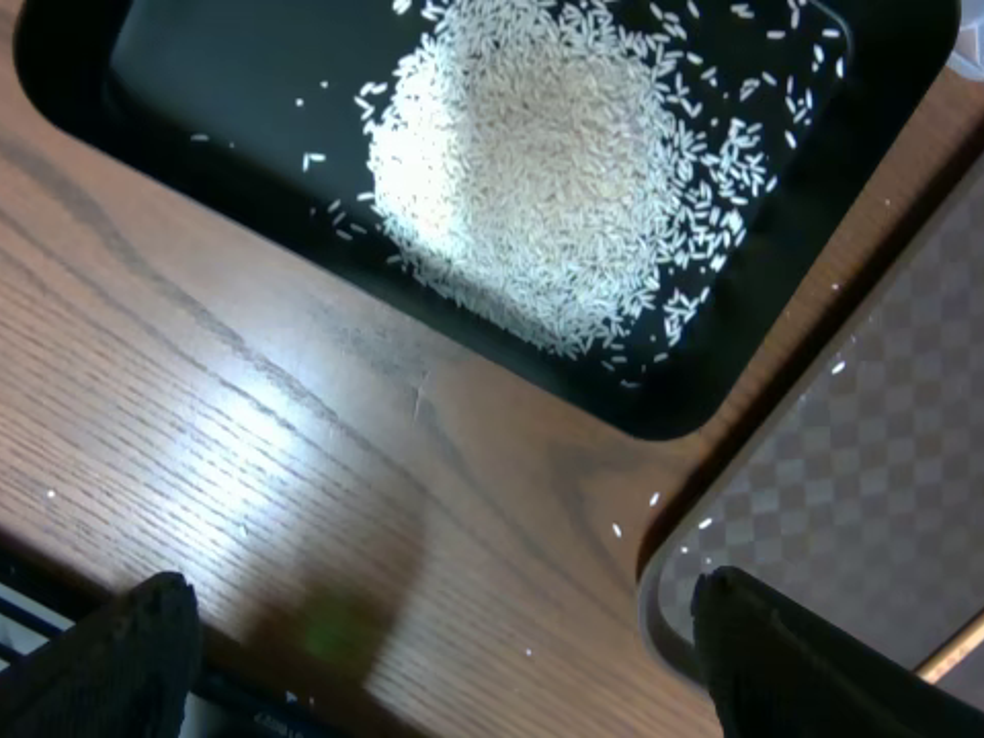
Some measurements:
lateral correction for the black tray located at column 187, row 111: Left.
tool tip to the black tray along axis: 199 millimetres.
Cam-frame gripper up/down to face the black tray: Up.
